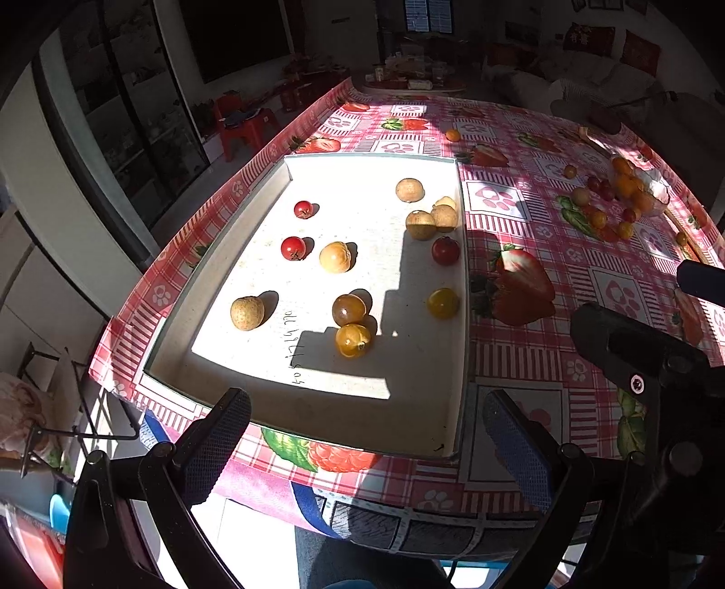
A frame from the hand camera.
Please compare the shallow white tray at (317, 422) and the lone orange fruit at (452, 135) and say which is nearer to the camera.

the shallow white tray

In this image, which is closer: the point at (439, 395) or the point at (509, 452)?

the point at (509, 452)

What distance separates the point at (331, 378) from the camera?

17.4 cm

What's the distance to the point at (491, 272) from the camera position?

21.3 cm

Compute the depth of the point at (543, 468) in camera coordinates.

5.5 cm

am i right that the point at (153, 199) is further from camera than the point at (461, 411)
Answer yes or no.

yes

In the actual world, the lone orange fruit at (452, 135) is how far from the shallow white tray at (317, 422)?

42.7 cm

